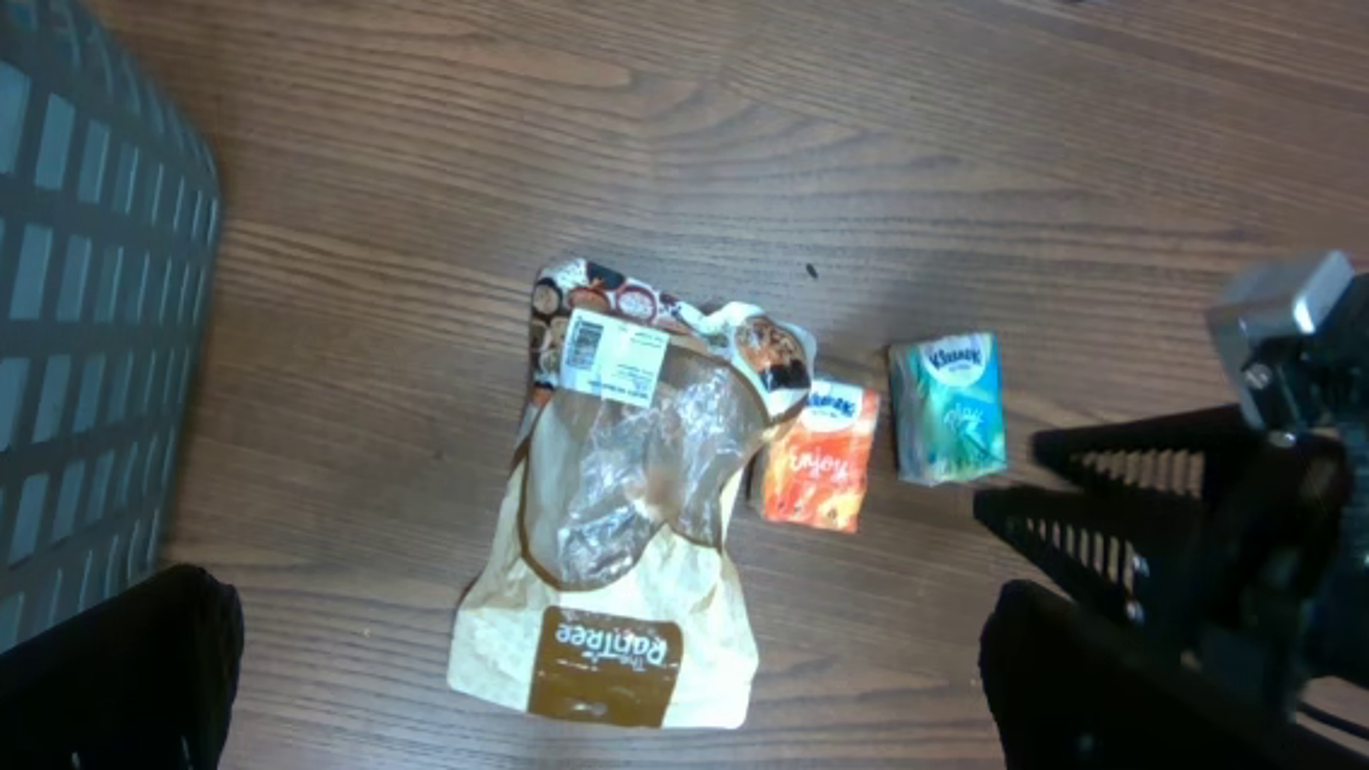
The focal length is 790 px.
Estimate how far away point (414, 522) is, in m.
0.398
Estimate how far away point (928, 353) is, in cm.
40.1
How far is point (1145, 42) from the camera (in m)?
0.439
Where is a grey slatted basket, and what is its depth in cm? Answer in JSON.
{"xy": [25, 187], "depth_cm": 20.6}
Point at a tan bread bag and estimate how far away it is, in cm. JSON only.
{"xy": [604, 633], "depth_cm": 37.4}
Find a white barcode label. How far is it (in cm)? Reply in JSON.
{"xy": [614, 348], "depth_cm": 37.9}
